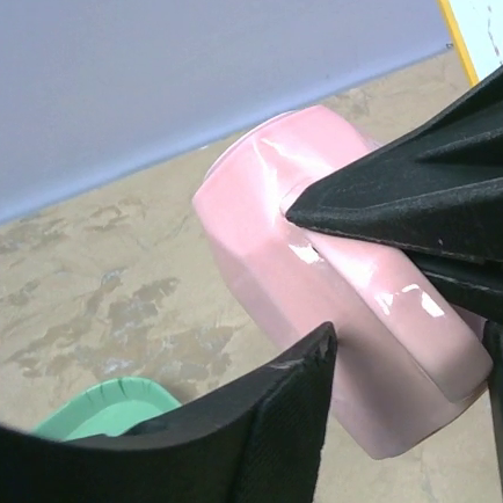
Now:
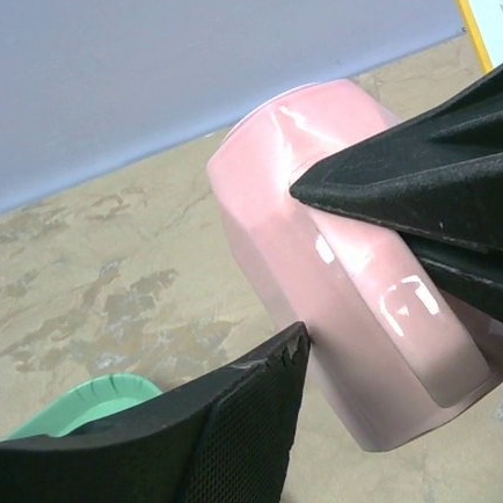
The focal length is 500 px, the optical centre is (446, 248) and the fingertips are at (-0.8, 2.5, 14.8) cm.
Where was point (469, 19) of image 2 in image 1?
[457, 36]
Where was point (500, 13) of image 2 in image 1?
[487, 39]
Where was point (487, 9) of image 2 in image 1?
[475, 34]
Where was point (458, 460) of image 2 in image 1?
[452, 452]
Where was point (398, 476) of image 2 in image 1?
[397, 468]
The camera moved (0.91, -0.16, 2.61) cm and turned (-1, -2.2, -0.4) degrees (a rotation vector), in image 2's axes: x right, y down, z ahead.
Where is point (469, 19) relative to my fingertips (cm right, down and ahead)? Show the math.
In image 1: (457, 36)
Lens distortion: small
Corrected for the turn = (457, 36) rotated by (1, 2.2, 0.4) degrees = (478, 25)
Parallax in x = 478 − 469 = 9 px, too small to triangulate
Depth by eye ≈ 30.7 cm
Right of the camera = (x − centre x) × depth ÷ focal length = (469 − 446) × 30.7 ÷ 500 = 1.4 cm
Down from the camera = (y − centre y) × depth ÷ focal length = (19 − 248) × 30.7 ÷ 500 = -14.1 cm
Offset = (right, down, depth) − fingertips = (1.4, -14.1, 30.7) − (-0.8, 2.5, 14.8) = (2.2, -16.6, 15.9) cm
Would the fingertips close on that exact spot? no
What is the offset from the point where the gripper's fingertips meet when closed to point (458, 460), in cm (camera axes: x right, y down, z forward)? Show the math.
In image 1: (452, 452)
Lens distortion: small
Corrected for the turn = (452, 452) rotated by (1, 2.2, 0.4) degrees = (470, 442)
Parallax in y = 442 − 460 = -18 px
Pixels from centre = 442 − 248 = 194 px
Depth = (focal length × move down − pixels from centre × move ahead) ÷ parallax = (500 × (-0.16) − 194 × 2.61) ÷ (-18) = (-80 − 506.34) ÷ (-18) = -586.34 ÷ (-18) = 32.6 cm
Right of the camera = (x − centre x) × depth ÷ focal length = (458 − 446) × 32.6 ÷ 500 = 0.8 cm
Down from the camera = (y − centre y) × depth ÷ focal length = (460 − 248) × 32.6 ÷ 500 = 13.8 cm
Offset = (right, down, depth) − fingertips = (0.8, 13.8, 32.6) − (-0.8, 2.5, 14.8) = (1.6, 11.3, 17.8) cm
Would the fingertips close on that exact spot? no
